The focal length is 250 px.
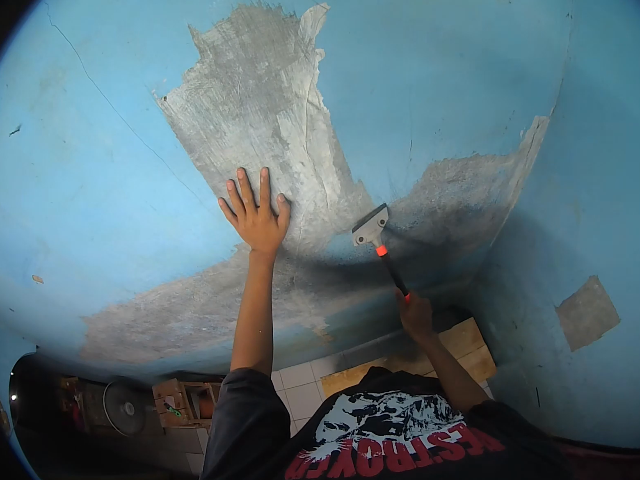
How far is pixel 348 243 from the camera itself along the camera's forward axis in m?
0.640

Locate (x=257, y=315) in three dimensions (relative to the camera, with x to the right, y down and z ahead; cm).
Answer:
(-10.9, 12.9, 41.6)

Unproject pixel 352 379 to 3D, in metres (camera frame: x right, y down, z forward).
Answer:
(0.180, 0.832, 1.330)

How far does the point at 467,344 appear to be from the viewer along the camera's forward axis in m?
1.253

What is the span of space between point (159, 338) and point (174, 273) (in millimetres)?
552

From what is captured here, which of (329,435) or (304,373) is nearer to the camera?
(329,435)

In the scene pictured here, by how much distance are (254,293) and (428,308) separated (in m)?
0.397

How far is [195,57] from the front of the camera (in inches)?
8.49

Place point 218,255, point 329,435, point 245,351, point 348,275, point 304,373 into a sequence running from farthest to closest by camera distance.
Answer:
point 304,373
point 348,275
point 218,255
point 245,351
point 329,435

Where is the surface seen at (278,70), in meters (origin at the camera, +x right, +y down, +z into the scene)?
(-0.057, -0.214, 0.265)

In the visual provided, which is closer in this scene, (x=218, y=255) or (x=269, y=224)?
(x=269, y=224)

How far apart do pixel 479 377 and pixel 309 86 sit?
1.736 meters

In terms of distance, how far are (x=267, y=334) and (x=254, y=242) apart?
6.90 inches

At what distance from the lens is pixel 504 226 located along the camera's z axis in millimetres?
825

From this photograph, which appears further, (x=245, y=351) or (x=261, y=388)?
(x=245, y=351)

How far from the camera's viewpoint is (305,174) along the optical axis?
42.5cm

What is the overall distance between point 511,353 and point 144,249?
67.11 inches

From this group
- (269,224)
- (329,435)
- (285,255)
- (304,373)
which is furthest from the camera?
(304,373)

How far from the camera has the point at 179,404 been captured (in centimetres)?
106.0

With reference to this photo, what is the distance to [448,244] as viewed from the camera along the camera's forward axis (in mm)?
834

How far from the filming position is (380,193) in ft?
1.699

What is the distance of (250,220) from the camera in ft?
1.454

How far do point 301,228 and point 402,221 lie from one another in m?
0.264
